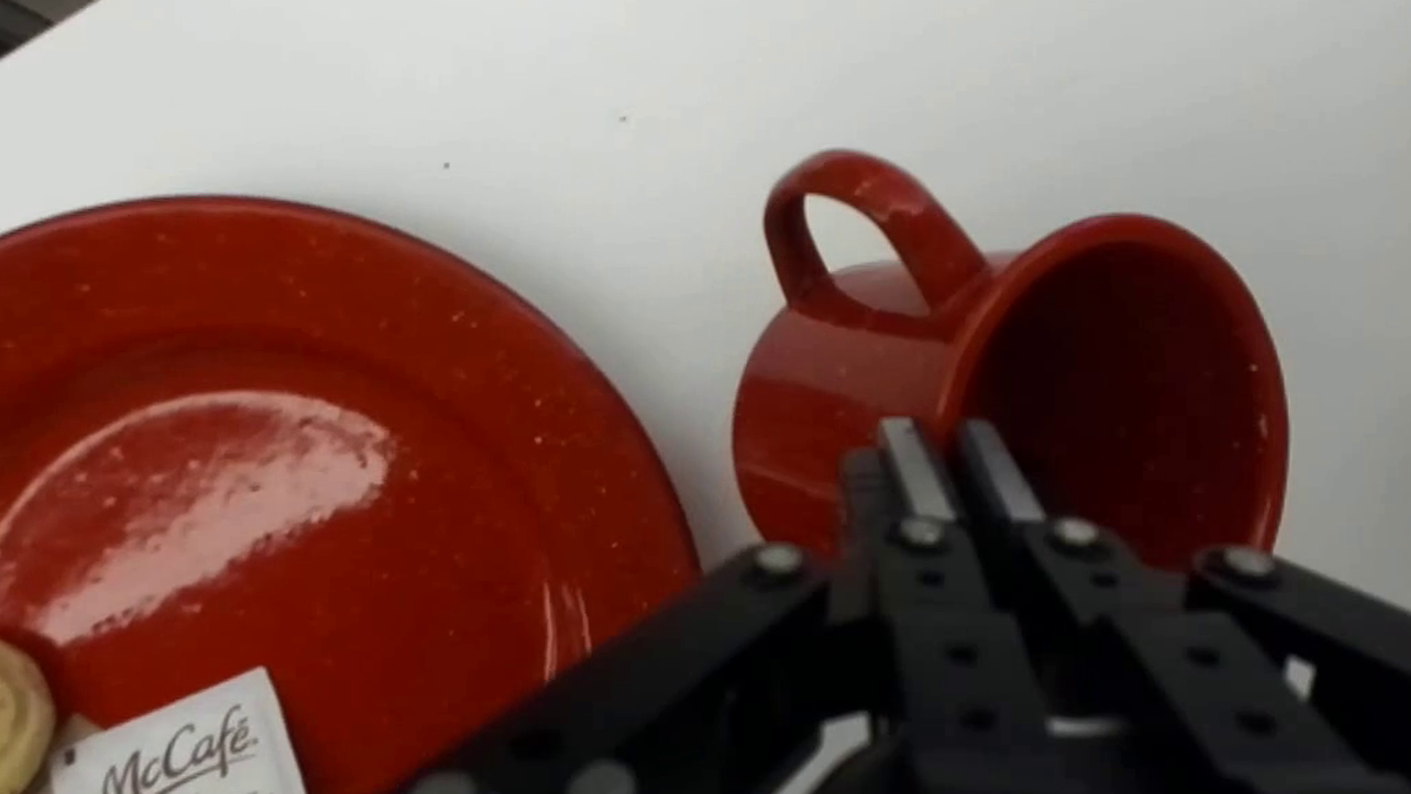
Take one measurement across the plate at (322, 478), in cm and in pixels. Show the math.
Actual size ≈ 13.6 cm
Opposite edges: (220, 680), (340, 214)
Apparent size = sqrt((340 - 220)^2 + (680 - 214)^2) = 481 px
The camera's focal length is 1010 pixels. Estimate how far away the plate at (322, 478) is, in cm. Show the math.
Distance from the camera = focal length * actual size / apparent size = 1010 * 13.6 / 481 = 28.6 cm
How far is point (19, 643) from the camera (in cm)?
27.8
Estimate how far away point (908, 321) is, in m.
0.187
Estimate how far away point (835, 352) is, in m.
0.207
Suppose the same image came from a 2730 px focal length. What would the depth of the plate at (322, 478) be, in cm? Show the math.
Distance from the camera = focal length * actual size / apparent size = 2730 * 13.6 / 481 = 77.2 cm
